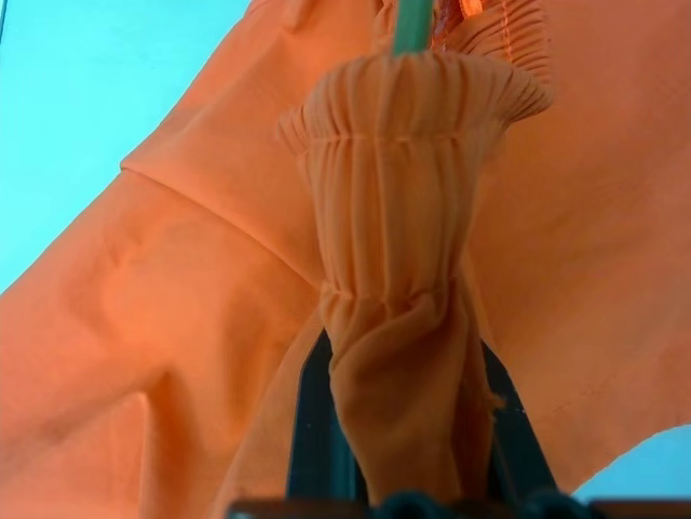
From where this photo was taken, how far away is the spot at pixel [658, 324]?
14.3 cm
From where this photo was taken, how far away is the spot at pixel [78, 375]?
14.3 cm
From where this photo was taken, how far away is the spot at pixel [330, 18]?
14.5 cm
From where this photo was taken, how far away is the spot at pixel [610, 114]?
14.7 cm
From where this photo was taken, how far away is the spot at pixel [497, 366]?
7.1 cm
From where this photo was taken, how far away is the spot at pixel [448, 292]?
6.4 cm
